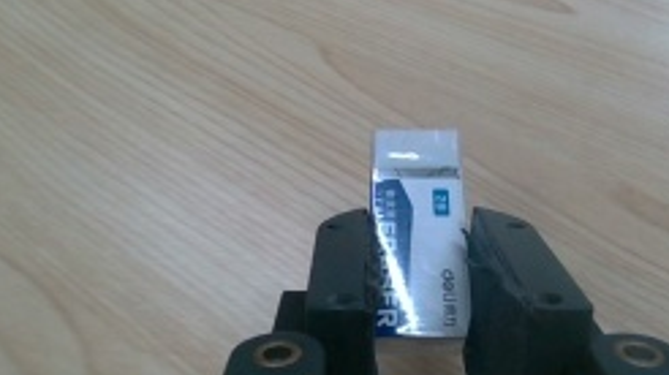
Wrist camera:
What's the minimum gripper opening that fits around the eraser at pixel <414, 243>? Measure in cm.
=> 1.4
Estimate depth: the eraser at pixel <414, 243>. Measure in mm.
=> 96
